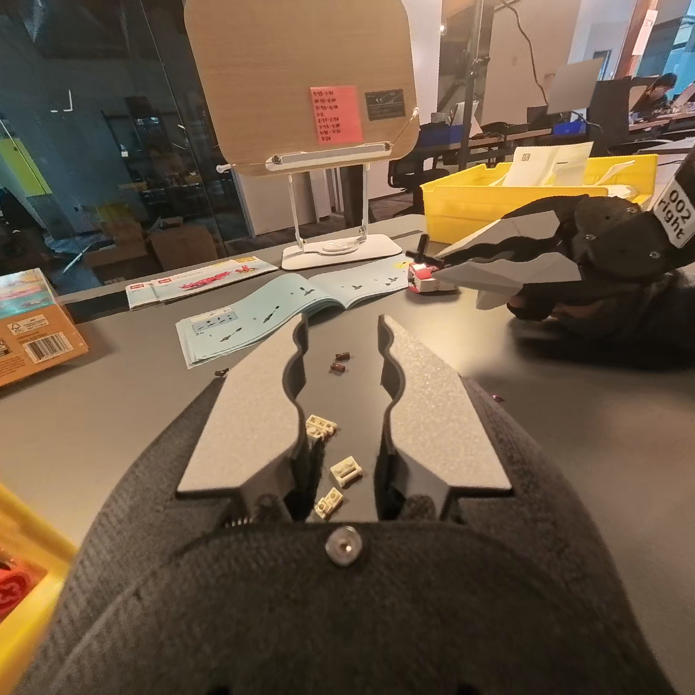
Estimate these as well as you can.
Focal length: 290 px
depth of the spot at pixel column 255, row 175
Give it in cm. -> Its depth is about 46.4 cm.
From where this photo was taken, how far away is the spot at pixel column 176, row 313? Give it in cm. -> Around 41.5 cm.
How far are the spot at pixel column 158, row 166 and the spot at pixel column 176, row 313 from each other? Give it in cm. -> Somewhere around 464.3 cm.
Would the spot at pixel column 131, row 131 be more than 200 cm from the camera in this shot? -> yes
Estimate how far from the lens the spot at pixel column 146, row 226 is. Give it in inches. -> Estimated at 151.8 in.
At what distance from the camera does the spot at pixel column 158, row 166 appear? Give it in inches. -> Approximately 149.1 in.
